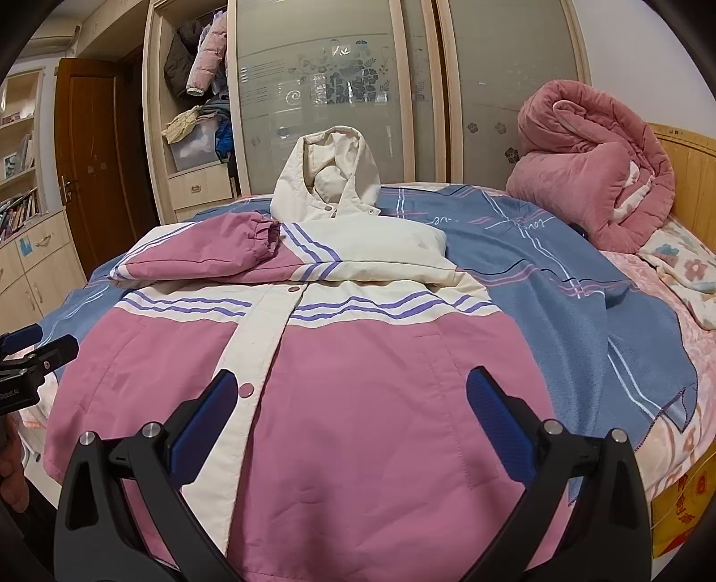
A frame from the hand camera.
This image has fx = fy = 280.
Question: How much greater is the camera distance to the spot at [428, 289] than to the spot at [298, 392] (m)?
Answer: The distance from the camera to the spot at [428, 289] exceeds that to the spot at [298, 392] by 0.114 m.

Question: Depth estimate for the spot at [474, 383], please. Answer in m.
Answer: From the viewpoint of this photo, the spot at [474, 383] is 0.106 m away.

Question: Which object, the spot at [465, 75] or the spot at [243, 166], has more distance to the camera?
Answer: Between the spot at [465, 75] and the spot at [243, 166], the greater distance from the camera belongs to the spot at [243, 166].

Question: At what distance from the camera does the spot at [564, 241] appear (m)?
Answer: The camera is separated from the spot at [564, 241] by 0.470 m.

Question: What is the depth value of the spot at [345, 526] (m)?
Answer: In this image, the depth of the spot at [345, 526] is roughly 0.128 m.

